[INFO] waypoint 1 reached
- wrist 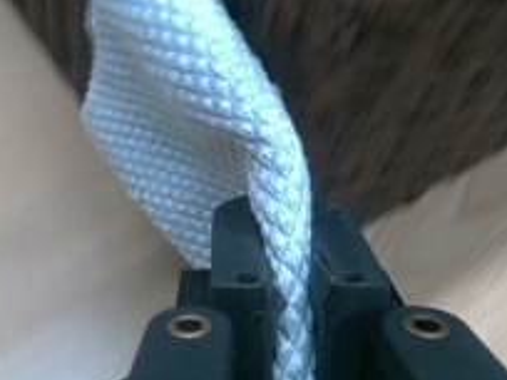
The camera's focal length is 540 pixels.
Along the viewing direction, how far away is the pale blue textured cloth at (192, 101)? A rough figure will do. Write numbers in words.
Ten centimetres.
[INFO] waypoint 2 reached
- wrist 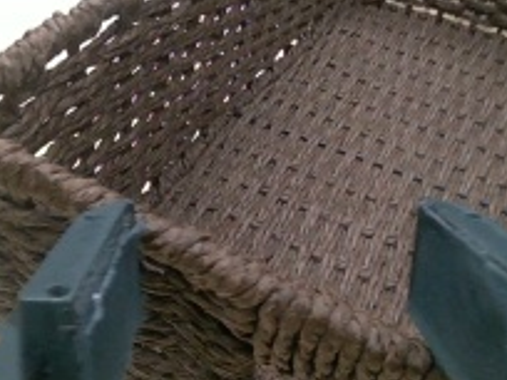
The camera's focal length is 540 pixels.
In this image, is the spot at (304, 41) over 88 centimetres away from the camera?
No.
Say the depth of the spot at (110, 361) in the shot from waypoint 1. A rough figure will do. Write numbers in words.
Seventeen centimetres.
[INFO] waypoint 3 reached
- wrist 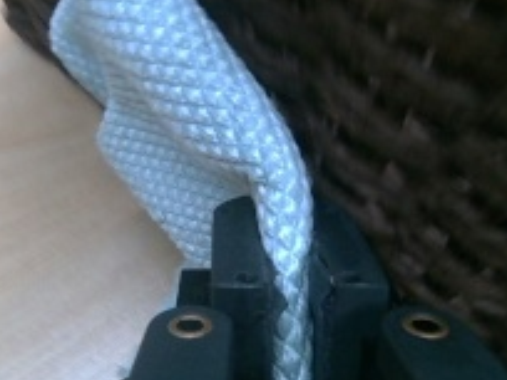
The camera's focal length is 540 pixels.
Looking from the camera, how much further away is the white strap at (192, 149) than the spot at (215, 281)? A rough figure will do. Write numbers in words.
Two centimetres.
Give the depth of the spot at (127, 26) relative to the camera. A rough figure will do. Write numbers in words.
Nine centimetres.
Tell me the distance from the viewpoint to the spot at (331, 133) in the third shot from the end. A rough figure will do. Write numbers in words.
Fourteen centimetres.
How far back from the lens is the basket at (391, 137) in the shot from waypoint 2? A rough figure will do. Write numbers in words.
Thirty-one centimetres.
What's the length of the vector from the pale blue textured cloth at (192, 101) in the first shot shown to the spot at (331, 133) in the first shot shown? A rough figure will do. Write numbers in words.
Five centimetres.
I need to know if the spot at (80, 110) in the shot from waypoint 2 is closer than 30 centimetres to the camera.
Yes.
